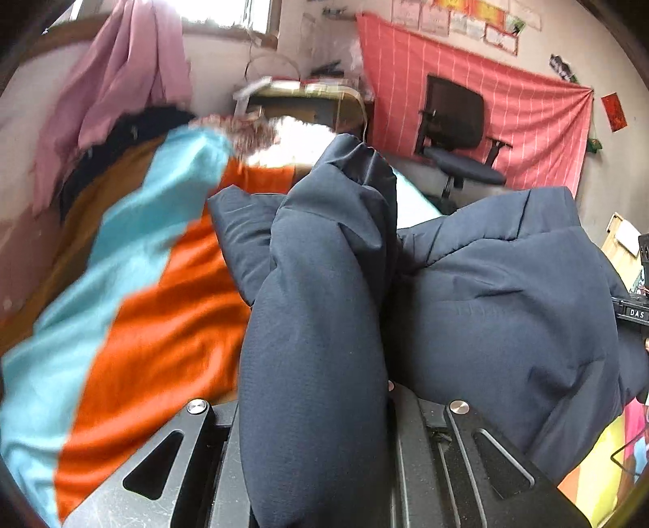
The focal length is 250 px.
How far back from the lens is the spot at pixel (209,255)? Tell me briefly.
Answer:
294 mm.
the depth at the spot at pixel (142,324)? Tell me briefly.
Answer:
Its depth is about 210 mm.
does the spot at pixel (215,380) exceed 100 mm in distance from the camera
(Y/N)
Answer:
Y
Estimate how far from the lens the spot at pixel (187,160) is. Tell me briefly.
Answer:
Maybe 336 mm.
